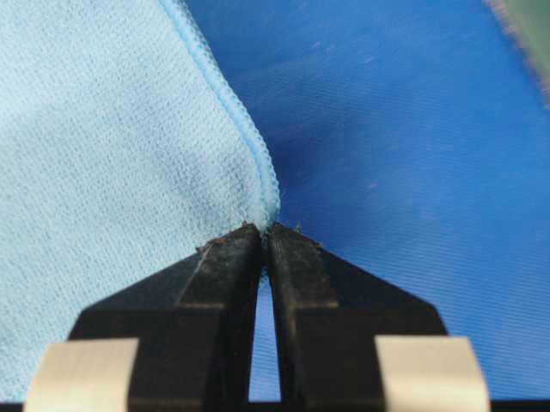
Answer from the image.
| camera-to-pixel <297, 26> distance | 8 inches. |
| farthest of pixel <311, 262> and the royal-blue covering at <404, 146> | The royal-blue covering at <404, 146>. |
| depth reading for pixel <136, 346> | 3 inches. |
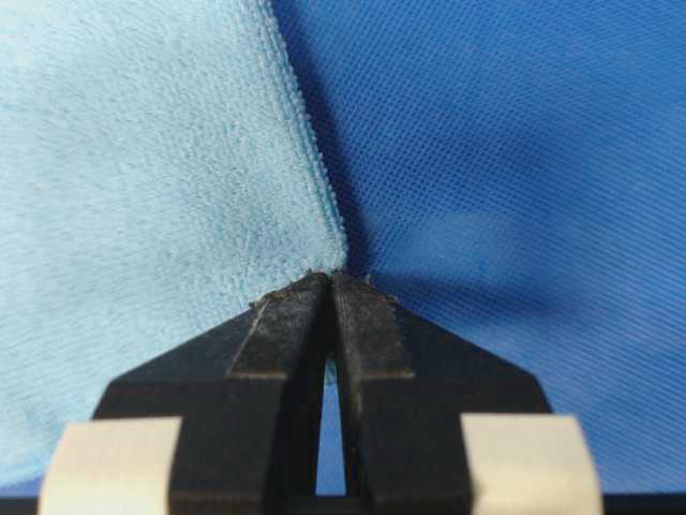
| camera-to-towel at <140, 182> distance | 7 inches. |
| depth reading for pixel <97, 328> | 7 inches. |
